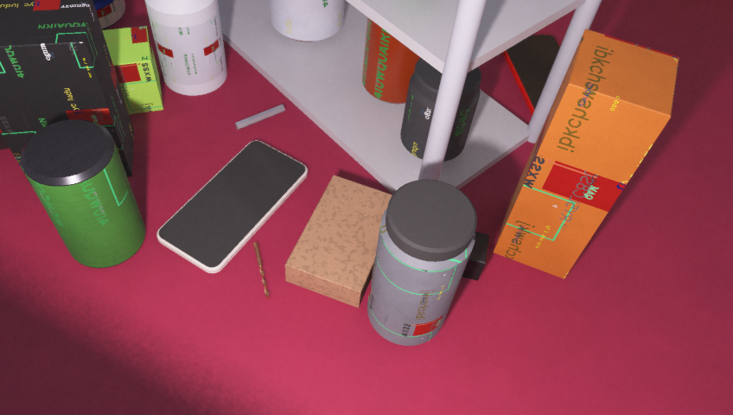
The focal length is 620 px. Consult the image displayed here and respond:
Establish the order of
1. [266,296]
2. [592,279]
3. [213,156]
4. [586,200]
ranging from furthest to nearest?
[213,156] > [592,279] > [266,296] > [586,200]

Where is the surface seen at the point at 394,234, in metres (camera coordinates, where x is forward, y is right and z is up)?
(0.410, 0.019, -0.018)

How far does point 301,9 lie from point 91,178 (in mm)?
332

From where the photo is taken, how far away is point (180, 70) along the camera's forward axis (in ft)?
2.116

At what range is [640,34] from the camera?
804mm

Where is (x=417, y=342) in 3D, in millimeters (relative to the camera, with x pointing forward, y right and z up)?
(507, 42, -111)

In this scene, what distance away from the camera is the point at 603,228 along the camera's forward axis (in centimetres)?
60.7

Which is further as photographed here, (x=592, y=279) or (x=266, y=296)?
(x=592, y=279)

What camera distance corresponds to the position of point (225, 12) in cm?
74.7

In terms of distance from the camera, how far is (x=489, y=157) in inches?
25.12

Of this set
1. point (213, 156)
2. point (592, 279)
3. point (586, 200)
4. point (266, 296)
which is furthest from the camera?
point (213, 156)

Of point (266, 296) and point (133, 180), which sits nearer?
point (266, 296)

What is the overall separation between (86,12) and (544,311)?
457 millimetres

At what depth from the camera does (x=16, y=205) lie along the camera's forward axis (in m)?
0.570

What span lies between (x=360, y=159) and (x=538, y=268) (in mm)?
203

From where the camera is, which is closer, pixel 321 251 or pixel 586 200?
pixel 586 200

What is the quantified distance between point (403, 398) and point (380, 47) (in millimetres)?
337

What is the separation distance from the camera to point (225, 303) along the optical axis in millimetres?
526

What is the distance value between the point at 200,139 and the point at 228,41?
15.3cm

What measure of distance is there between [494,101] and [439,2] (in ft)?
0.699

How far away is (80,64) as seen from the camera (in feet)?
1.595

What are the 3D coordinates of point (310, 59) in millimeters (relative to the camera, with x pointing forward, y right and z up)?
(708, -64, 170)

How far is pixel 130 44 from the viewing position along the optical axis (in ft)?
2.016
